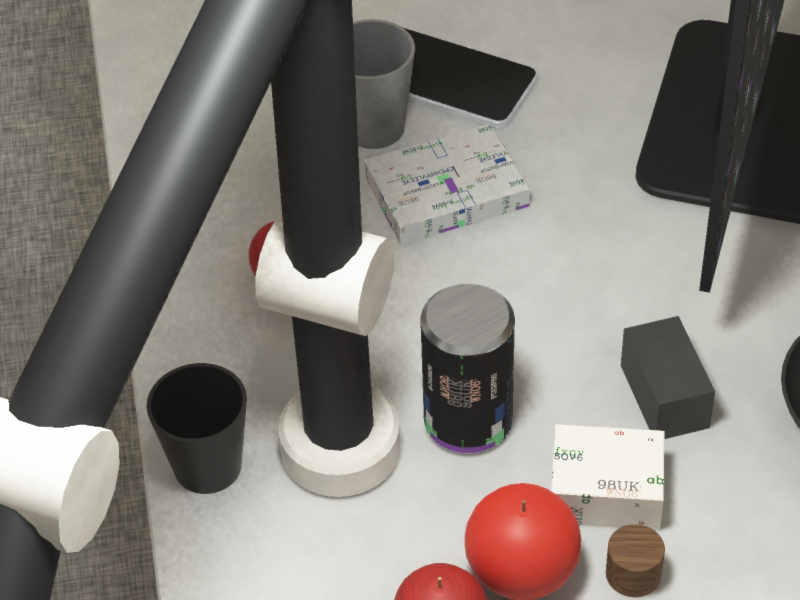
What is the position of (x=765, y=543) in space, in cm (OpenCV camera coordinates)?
(25.8, 17.2, 139.4)

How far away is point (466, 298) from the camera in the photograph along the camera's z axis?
1.391 m

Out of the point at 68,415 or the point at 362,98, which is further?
the point at 362,98

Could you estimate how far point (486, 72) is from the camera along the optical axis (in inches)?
67.40

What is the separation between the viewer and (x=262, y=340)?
153.0cm

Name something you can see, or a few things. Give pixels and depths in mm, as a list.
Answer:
- phone (468, 81): 1705 mm
- cup (196, 415): 1446 mm

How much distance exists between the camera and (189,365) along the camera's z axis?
1417mm

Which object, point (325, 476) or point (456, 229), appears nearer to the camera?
point (325, 476)

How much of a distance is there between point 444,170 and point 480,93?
0.366 feet

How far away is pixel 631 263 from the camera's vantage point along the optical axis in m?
1.572

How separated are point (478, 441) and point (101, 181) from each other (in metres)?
1.226

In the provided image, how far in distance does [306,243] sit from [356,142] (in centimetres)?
8.0

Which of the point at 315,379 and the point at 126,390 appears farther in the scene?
the point at 126,390

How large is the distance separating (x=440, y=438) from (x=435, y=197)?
0.238 meters

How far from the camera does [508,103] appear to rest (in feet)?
5.530

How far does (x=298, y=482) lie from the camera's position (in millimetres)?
1433

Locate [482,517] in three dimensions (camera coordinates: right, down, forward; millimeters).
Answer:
(56, 147, 1337)

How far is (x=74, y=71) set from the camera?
8.832 feet
